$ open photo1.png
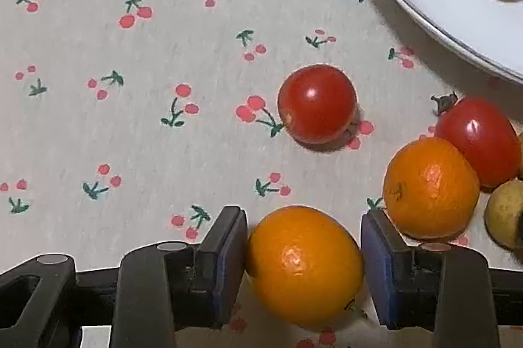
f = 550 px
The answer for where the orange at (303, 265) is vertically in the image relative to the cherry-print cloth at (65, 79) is down.
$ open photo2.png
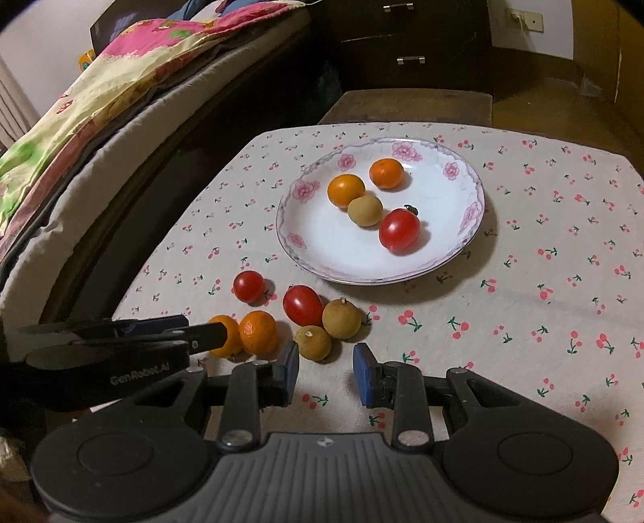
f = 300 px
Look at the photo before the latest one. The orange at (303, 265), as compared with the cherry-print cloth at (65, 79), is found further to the right in the image.
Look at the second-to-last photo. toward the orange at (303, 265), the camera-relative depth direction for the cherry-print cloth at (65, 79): closer
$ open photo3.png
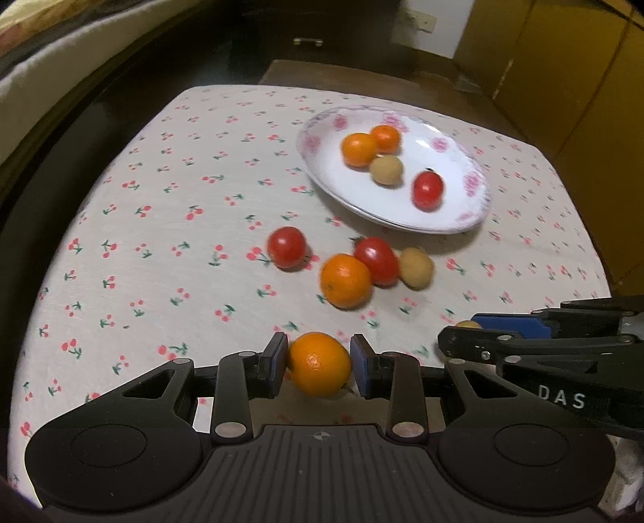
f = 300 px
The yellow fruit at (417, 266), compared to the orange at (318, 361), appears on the right side in the image.
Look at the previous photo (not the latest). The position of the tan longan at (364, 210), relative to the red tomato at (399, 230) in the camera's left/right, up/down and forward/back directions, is 2.4cm to the left, 2.2cm up and 2.7cm forward.
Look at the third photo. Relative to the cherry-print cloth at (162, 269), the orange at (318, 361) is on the right in the image.
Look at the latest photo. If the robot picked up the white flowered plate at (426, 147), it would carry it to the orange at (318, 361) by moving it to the left in the frame.
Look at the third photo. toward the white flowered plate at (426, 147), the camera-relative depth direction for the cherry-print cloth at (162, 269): farther
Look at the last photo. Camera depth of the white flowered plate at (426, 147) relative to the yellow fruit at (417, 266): farther.
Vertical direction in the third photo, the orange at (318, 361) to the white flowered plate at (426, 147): up.
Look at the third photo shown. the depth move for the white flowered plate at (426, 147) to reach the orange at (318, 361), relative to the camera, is closer
